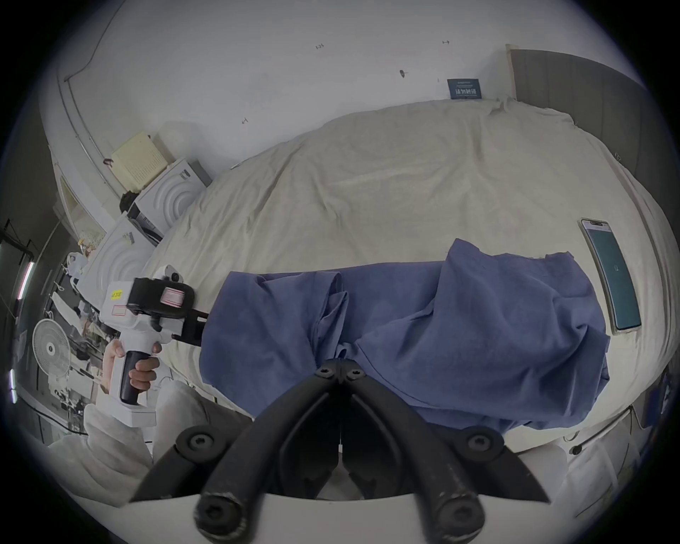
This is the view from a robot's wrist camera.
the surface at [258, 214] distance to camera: 421 millimeters
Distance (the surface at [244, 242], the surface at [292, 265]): 162 millimeters
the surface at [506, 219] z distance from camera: 190 millimeters
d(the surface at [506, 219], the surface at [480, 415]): 220 millimeters
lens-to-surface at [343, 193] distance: 343 millimeters
